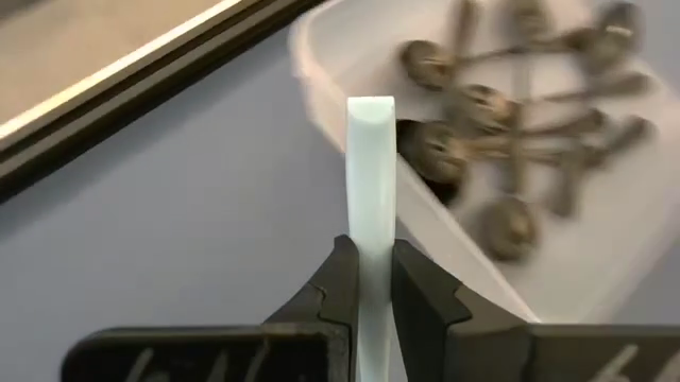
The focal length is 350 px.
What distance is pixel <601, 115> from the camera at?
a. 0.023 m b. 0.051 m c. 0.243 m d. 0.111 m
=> c
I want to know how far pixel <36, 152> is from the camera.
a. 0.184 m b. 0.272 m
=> a
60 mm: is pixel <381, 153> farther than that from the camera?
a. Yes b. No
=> a
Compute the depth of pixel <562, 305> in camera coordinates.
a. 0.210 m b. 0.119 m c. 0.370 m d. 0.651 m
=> a
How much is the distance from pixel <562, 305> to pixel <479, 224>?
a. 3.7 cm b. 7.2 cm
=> b
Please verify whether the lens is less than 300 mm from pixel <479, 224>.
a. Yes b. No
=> a
